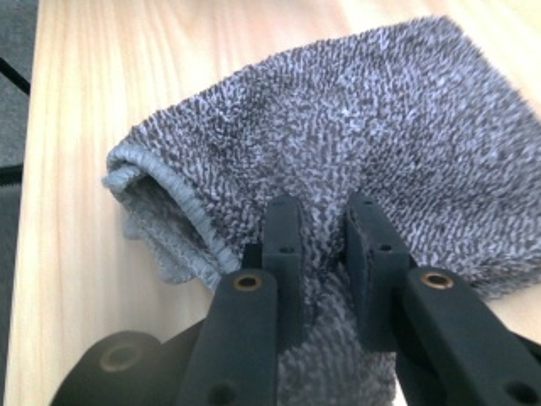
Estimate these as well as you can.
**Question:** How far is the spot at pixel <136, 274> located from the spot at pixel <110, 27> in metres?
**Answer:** I'd say 0.125 m.

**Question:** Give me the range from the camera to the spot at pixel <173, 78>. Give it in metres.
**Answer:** It's 0.165 m away.

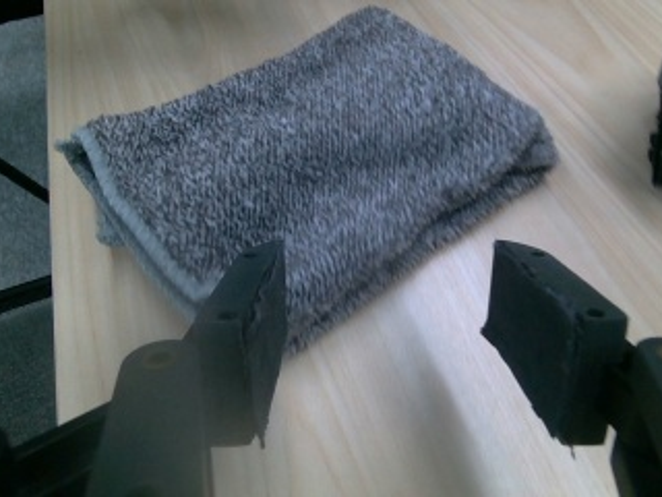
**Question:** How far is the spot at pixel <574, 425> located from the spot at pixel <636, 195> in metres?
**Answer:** I'd say 0.132 m.

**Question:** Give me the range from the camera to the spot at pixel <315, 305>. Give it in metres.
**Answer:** It's 0.145 m away.

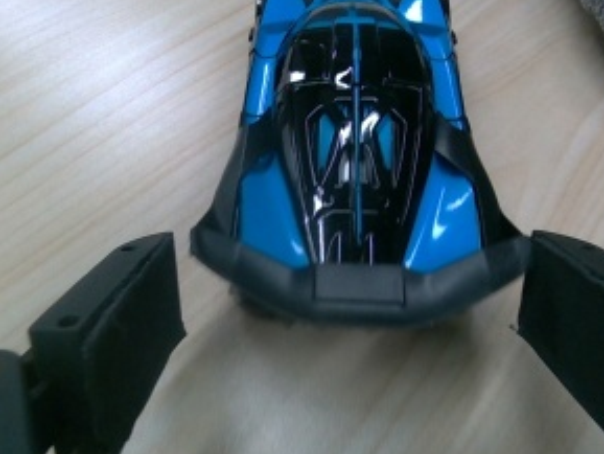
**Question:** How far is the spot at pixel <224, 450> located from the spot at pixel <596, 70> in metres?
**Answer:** I'd say 0.180 m.

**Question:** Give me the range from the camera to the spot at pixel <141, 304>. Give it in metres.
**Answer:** It's 0.079 m away.

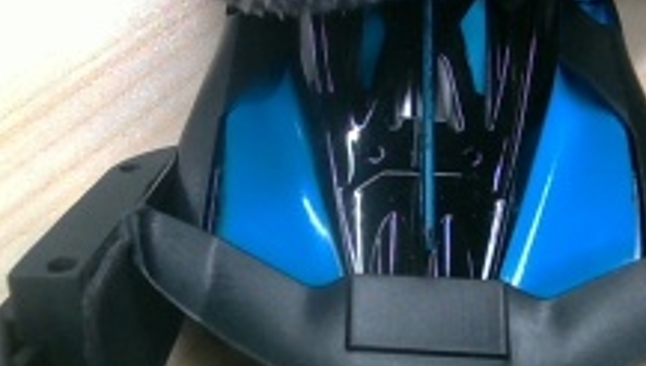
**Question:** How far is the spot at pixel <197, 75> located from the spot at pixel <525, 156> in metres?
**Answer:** I'd say 0.073 m.

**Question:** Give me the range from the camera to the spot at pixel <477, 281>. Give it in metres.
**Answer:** It's 0.064 m away.

